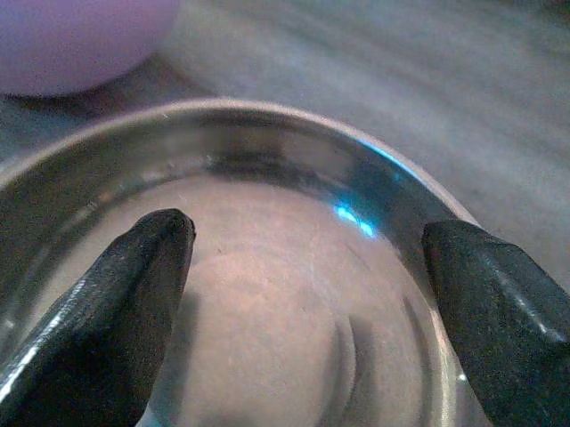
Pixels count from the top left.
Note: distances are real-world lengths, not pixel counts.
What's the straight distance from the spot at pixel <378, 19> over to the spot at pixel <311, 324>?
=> 0.235 m
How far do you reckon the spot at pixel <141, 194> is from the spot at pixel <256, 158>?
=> 0.047 m
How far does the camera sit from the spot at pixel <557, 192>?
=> 0.179 m
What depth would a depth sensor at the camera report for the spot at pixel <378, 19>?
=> 0.261 m
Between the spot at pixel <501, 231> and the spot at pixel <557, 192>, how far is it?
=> 0.050 m
